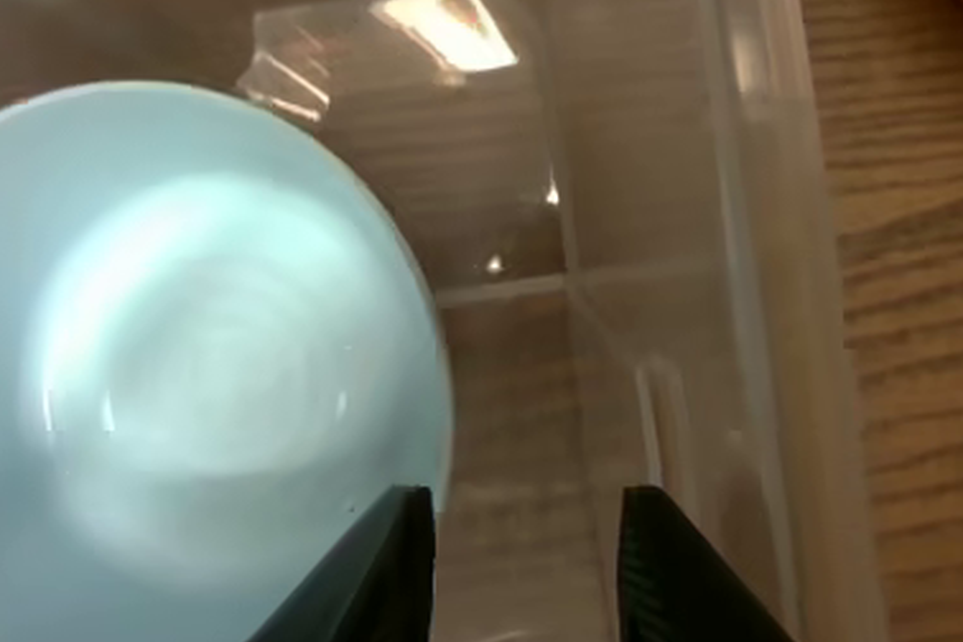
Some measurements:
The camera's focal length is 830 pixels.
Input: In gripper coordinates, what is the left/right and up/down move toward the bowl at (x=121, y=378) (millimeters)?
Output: Left 84 millimeters, then down 31 millimeters.
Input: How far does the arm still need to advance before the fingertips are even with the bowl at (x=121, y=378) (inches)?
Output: ~3.0 inches.
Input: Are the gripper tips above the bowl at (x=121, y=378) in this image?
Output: No.
